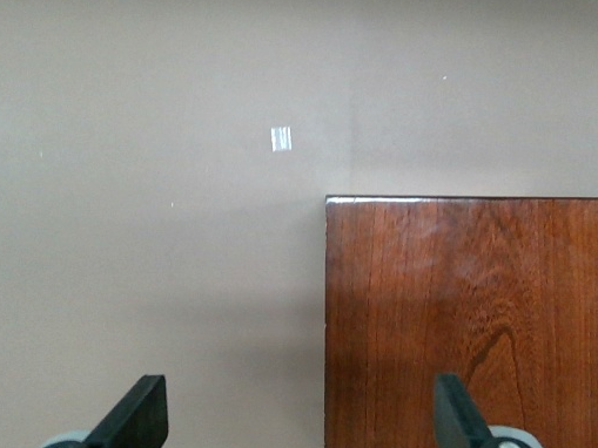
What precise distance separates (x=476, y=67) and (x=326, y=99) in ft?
0.666

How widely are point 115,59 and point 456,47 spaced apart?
0.448 m

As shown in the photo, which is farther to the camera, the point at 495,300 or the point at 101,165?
the point at 101,165

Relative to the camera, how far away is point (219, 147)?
60.3 cm

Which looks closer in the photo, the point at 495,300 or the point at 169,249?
the point at 495,300

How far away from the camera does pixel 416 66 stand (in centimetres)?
58.4

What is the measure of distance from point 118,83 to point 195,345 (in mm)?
360

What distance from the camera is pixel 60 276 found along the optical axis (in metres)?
0.623

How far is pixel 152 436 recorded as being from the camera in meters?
0.145

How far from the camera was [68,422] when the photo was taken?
63.3 cm

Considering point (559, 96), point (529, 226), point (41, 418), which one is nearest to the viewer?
point (529, 226)

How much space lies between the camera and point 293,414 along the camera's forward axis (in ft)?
2.015

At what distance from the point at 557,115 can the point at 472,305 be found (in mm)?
343

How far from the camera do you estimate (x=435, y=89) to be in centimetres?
58.4

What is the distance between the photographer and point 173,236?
24.11 inches

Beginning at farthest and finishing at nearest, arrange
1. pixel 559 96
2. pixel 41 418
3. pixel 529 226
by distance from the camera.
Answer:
1. pixel 41 418
2. pixel 559 96
3. pixel 529 226

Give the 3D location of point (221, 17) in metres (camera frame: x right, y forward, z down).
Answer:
(-0.101, 0.594, -0.271)

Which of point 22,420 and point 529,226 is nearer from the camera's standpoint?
point 529,226

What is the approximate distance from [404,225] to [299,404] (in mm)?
341

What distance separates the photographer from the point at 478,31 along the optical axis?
22.73 inches

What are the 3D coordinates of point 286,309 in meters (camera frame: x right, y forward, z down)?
(-0.016, 0.608, 0.113)

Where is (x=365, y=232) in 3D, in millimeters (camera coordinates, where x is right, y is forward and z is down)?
(58, 390, 8)

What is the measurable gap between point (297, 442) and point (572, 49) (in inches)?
25.20
